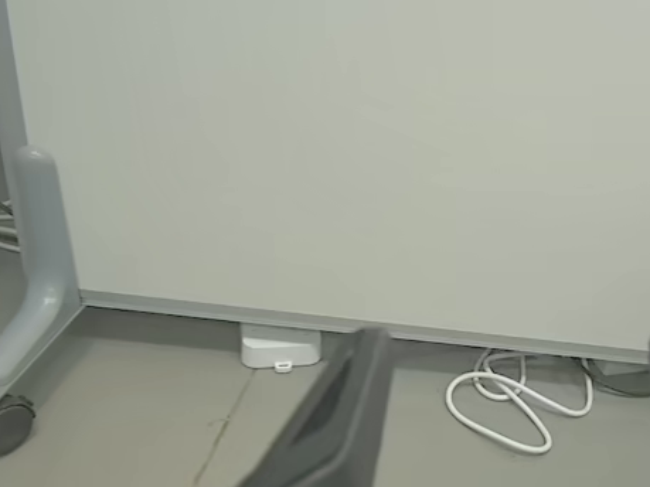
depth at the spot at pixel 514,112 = 68.9 cm
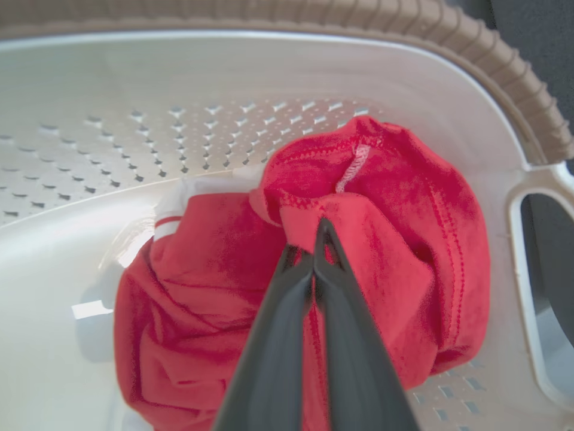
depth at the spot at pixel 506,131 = 9.8 cm
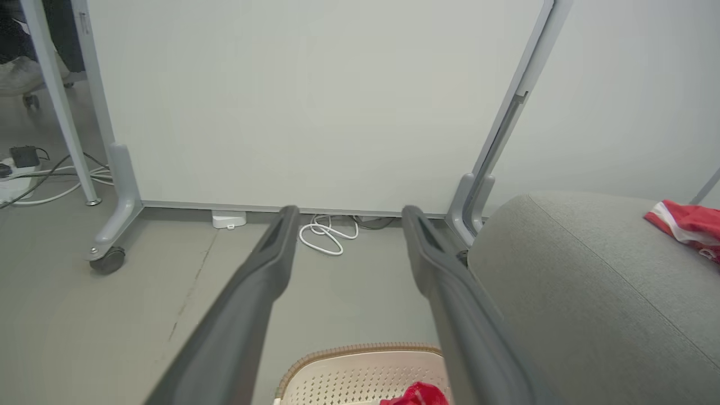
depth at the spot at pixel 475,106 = 74.3 cm
